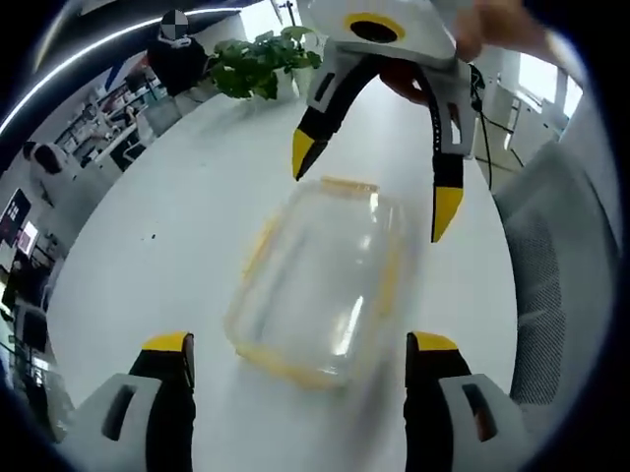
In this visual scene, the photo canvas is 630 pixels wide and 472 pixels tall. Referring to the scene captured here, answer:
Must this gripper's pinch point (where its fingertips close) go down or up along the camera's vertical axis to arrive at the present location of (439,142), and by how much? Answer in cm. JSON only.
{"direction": "up", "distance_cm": 11.3}

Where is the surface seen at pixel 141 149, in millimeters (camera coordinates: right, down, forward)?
(-2397, -1258, 2046)

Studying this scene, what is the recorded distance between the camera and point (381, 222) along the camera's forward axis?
0.850ft

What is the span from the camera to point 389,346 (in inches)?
6.84

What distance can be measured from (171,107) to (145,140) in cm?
61.0

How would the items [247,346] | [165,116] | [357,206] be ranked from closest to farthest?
[247,346]
[357,206]
[165,116]

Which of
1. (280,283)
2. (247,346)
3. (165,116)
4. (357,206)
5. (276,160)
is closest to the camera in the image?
(247,346)

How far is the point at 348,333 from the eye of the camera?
18.9 cm

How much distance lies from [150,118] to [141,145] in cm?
50.8

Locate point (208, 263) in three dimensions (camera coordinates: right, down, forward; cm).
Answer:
(-14.0, 3.5, 26.4)

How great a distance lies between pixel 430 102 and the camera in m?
0.098

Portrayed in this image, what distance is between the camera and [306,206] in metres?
0.293

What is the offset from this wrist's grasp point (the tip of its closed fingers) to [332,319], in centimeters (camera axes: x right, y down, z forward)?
(2.6, 3.2, 7.6)

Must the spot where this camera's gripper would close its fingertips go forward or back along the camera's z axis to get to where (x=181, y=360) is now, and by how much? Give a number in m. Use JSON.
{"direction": "back", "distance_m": 0.057}

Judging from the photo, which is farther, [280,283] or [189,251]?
[189,251]

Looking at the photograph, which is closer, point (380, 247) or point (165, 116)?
point (380, 247)

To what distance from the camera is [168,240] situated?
11.99 inches

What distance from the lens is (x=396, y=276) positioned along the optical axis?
0.705 ft

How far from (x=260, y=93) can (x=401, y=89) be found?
1.943 ft

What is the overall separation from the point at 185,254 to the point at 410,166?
15.64 inches

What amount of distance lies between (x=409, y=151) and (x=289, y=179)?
234 millimetres

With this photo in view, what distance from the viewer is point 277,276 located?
0.237m

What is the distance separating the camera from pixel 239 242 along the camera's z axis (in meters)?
0.276

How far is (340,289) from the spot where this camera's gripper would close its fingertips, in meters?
0.100

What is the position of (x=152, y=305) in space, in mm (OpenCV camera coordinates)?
(-237, 101, 236)

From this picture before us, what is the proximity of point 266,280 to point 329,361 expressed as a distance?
115 millimetres

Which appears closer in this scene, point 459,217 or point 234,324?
point 234,324
